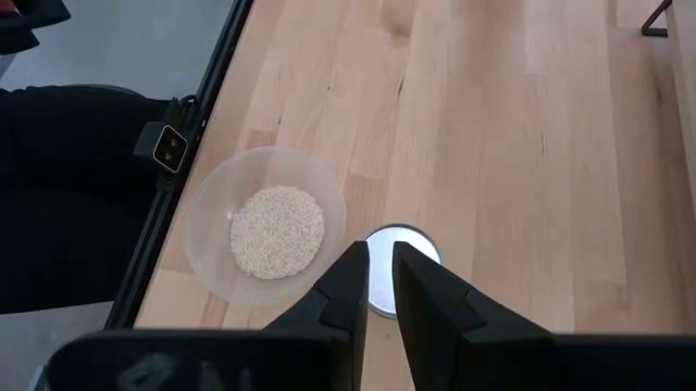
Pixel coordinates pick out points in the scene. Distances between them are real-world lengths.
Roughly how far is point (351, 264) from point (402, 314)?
2.1 centimetres

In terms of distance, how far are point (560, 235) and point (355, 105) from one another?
0.868 feet

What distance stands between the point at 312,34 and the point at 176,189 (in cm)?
26.9

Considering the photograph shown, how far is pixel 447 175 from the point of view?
383 mm

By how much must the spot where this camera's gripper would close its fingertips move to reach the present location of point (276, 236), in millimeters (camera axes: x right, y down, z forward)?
(-85, 24, 254)

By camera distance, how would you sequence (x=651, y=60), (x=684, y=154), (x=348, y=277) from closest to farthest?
1. (x=348, y=277)
2. (x=684, y=154)
3. (x=651, y=60)

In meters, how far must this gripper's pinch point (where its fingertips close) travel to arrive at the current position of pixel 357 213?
0.269

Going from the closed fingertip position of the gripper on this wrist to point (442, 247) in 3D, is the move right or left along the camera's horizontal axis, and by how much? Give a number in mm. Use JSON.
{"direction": "right", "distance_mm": 84}

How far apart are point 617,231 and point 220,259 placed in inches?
15.59

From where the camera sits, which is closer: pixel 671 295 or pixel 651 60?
pixel 671 295

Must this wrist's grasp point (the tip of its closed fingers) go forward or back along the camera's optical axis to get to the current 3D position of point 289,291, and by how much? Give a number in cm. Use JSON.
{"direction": "forward", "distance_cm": 22.0}

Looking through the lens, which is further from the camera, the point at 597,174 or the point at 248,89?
the point at 248,89

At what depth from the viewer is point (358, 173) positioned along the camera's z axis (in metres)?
0.394

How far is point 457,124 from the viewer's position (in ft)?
1.323

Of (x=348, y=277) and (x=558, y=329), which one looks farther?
(x=558, y=329)

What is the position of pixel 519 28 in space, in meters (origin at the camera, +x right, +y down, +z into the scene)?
(0.217, -0.212, 0.442)

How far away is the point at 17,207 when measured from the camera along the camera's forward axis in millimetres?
552

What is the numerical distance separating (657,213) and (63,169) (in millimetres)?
820

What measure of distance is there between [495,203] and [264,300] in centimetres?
25.0

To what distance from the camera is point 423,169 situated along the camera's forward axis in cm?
38.8

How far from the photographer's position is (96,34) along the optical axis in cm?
160.3

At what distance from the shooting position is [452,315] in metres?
0.061

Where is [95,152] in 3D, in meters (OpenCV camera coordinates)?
(-0.425, -0.071, 0.582)

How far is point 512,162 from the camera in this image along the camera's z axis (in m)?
0.381

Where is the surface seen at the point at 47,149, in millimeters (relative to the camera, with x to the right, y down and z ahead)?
(-498, -76, 572)

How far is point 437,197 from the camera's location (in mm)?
375

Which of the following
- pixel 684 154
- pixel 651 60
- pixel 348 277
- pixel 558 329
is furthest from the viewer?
pixel 651 60
